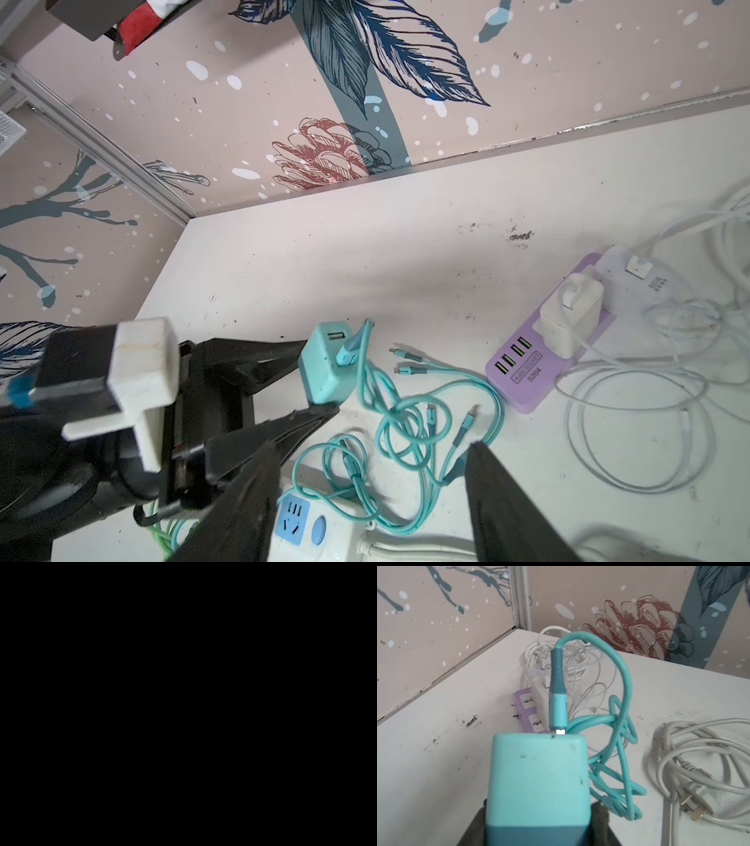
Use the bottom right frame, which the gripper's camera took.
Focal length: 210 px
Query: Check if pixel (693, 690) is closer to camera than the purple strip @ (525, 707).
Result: No
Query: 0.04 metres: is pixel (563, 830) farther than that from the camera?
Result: Yes
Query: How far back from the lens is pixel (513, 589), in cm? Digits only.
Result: 59.6
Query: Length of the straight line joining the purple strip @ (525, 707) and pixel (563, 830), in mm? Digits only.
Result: 257
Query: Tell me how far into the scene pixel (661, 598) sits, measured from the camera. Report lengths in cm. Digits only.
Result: 48.6
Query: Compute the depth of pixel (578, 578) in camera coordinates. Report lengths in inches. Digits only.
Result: 20.8
